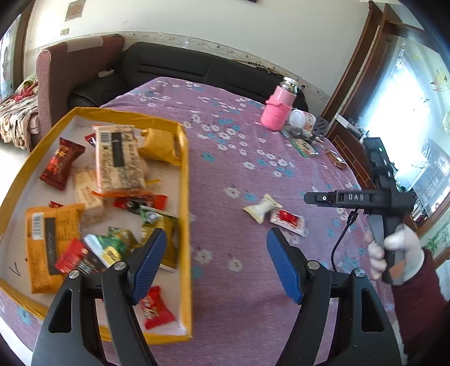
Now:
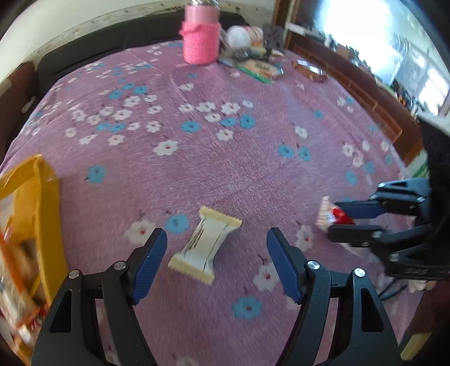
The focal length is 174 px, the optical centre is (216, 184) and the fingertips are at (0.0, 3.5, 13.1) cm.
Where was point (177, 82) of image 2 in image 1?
[257, 135]
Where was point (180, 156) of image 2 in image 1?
[255, 172]
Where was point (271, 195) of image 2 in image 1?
[292, 207]
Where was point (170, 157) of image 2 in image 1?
[250, 170]
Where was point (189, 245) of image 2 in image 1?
[257, 205]
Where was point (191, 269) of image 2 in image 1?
[256, 214]
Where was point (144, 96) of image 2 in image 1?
[238, 133]
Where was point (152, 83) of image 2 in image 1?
[243, 127]
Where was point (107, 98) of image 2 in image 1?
[217, 120]
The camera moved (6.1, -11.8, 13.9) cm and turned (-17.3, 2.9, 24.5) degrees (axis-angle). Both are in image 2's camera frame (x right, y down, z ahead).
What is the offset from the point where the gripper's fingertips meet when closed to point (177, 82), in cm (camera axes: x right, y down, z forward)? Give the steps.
Same point in image 1: (257, 135)
Lens distortion: too large to triangulate
Depth by eye ≈ 24.6 cm
Right of the camera ≈ -6.6 cm
Down from the camera ≈ -16.9 cm
From the fingertips = (right, down, depth) - fingertips = (-6.6, -16.9, 24.6) - (0.0, 3.5, 13.1) = (-6.6, -20.4, 11.5) cm
Between the fingers? no
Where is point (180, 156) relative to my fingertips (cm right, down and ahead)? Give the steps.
Same point in image 1: (255, 172)
Lens distortion: small
Without the rotation = (255, 172) rotated by (17.3, -2.9, -24.5) degrees = (228, 103)
Parallax in y = 103 - 156 = -53 px
Pixels from centre = 103 - 184 = -81 px
Depth = (focal length × move down - pixels from centre × move ahead) / parallax = (174 × (-11.8) - (-81) × 13.9) / (-53) = (-2053.2 - (-1125.9)) / (-53) = -927.3 / (-53) = 17.5 cm
Right of the camera = (x - centre x) × depth / focal length = (180 - 216) × 17.5 / 174 = -3.6 cm
Down from the camera = (y - centre y) × depth / focal length = (156 - 184) × 17.5 / 174 = -2.8 cm
From the fingertips = (right, down, depth) - fingertips = (-3.6, -2.8, 17.5) - (0.0, 3.5, 13.1) = (-3.6, -6.3, 4.4) cm
Between the fingers? no
